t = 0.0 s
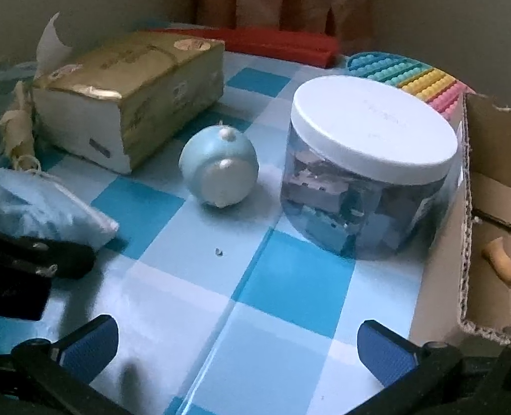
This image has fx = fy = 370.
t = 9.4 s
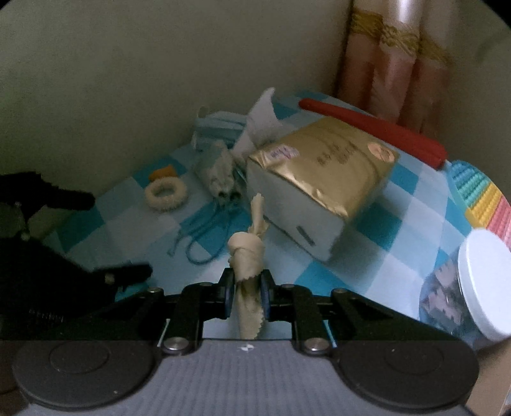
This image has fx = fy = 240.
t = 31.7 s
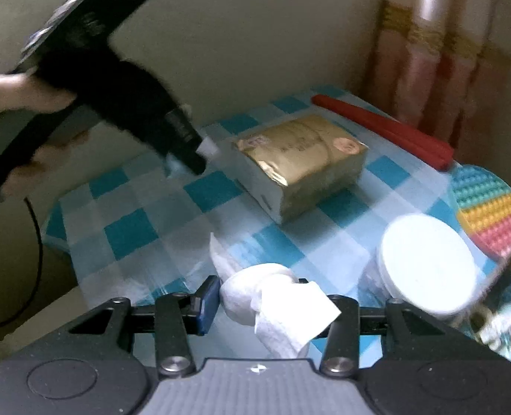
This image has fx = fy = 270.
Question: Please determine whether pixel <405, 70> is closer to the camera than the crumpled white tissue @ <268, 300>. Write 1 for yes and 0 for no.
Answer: 0

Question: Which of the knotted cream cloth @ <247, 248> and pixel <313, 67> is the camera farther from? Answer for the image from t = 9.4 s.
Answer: Looks like pixel <313, 67>.

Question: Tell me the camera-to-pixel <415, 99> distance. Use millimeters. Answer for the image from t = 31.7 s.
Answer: I'd estimate 477 millimetres.

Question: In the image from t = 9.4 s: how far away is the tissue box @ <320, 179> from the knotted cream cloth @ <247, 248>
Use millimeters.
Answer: About 76 millimetres.

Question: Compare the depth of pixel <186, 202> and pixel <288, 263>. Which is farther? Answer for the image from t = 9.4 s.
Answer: Looks like pixel <186, 202>.

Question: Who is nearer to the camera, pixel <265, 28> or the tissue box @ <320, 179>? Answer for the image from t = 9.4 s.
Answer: The nearer one is the tissue box @ <320, 179>.

